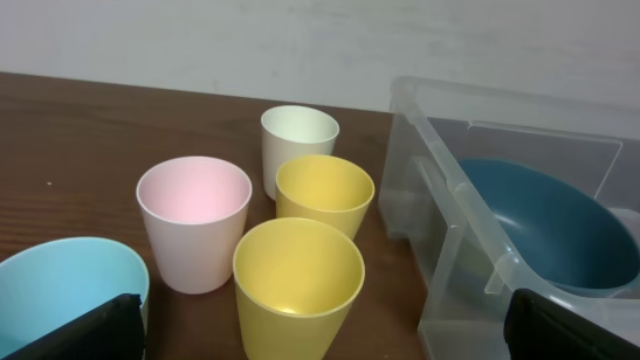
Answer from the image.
### What's the distance from my viewpoint to the point at 631,226 (inches)? Round it. Leave out the unit.
18

### What is the distance between the point at 123,6 and the point at 465,53, measured point to point (inches)? Round it. Leave out the unit.
20

### So how far away from us is the point at 35,212 in this picture (inches)? Round it. Leave out the unit.
13

### Please report the distance between the lens and the point at 123,6. Measure in inches. Round it. Leave out the unit.
20

